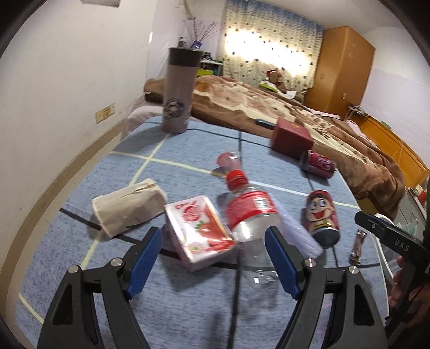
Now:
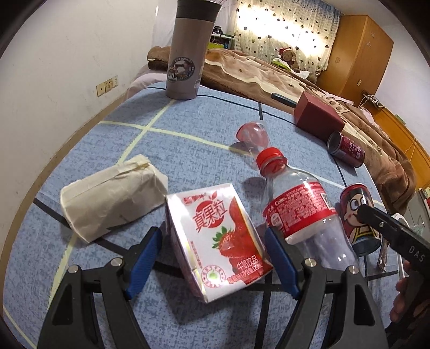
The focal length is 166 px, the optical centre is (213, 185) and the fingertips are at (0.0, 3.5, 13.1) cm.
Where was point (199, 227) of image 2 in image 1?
[185, 221]
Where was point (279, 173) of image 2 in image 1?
[240, 187]
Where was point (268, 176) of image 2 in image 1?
[233, 190]
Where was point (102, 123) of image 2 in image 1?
[112, 153]
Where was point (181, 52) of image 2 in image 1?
[173, 94]
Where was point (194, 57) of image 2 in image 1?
[183, 98]
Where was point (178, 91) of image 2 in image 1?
[172, 126]
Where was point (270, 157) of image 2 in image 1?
[233, 177]
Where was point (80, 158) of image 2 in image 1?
[99, 180]
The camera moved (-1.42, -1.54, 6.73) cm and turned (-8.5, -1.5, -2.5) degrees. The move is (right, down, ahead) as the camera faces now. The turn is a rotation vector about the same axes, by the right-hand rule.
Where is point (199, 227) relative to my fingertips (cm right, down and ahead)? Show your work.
Same point in image 1: (185, 221)
Lens distortion: small
With the camera's turn undone = (185, 221) rotated by (8.5, 1.5, 2.5) degrees = (189, 195)
Parallax in y = 195 - 227 = -32 px
Pixels from centre = 195 - 185 = 10 px
Depth = (focal length · move down - pixels from centre · move ahead) / parallax = (166 · (-1.54) - 10 · 6.73) / (-32) = (-255.64 - 67.3) / (-32) = -322.94 / (-32) = 10.1 cm
Right of the camera = (x - centre x) · depth / focal length = (199 - 213) · 10.1 / 166 = -0.9 cm
Down from the camera = (y - centre y) · depth / focal length = (227 - 185) · 10.1 / 166 = 2.6 cm
From the fingertips = (right, down, depth) - fingertips = (-0.9, 2.6, 10.1) - (0.0, 3.5, 13.1) = (-0.9, -0.9, -3.0) cm
If I closed now, would that point be between the fingertips? maybe
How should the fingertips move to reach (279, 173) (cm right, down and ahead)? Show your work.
Same point in image 1: (240, 187)
Lens distortion: small
With the camera's turn undone = (240, 187) rotated by (8.5, 1.5, 2.5) degrees = (245, 163)
Parallax in x = 245 - 279 = -34 px
Pixels from centre = 245 - 213 = 32 px
Depth = (focal length · move right - pixels from centre · move ahead) / parallax = (166 · (-1.42) - 32 · 6.73) / (-34) = (-235.72 - 215.36) / (-34) = -451.08 / (-34) = 13.3 cm
Right of the camera ≈ 5.6 cm
Down from the camera ≈ -1.1 cm
From the fingertips = (right, down, depth) - fingertips = (5.6, -1.1, 13.3) - (0.0, 3.5, 13.1) = (5.6, -4.6, 0.2) cm
If I closed now, would that point be between the fingertips? no
